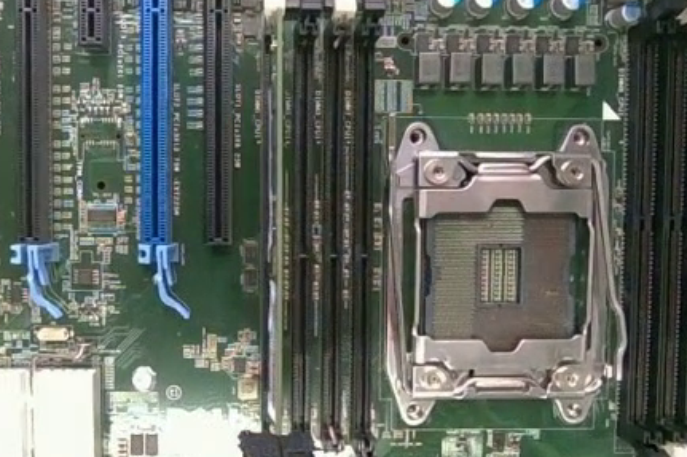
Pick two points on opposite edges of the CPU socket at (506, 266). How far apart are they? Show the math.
True span ≈ 8.2 cm
Endpoints: (506, 153), (506, 397)
Span in pixels = 397 − 153 = 244 px
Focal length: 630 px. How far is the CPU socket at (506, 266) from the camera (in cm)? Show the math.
Distance from the camera = focal length × true span / span in pixels = 630 × 8.2 / 244 = 21.2 cm
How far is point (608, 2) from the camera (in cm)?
21.1
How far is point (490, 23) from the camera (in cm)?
21.1
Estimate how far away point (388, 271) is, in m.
0.213
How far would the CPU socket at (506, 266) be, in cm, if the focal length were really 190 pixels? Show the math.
Distance from the camera = focal length × true span / span in pixels = 190 × 8.2 / 244 = 6.4 cm
